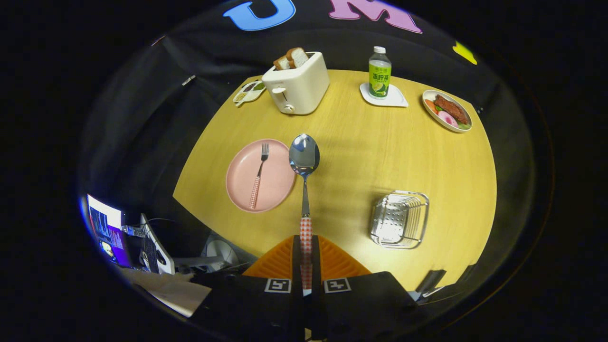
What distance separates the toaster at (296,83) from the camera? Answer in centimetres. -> The z-distance from the camera to the toaster at (296,83) is 30.9 cm.
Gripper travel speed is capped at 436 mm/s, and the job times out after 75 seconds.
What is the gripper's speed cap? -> 436 mm/s.
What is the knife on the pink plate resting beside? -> It's a fork on the plate, not a knife.
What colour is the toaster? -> The toaster is white.
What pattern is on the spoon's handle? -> A red and white checked pattern.
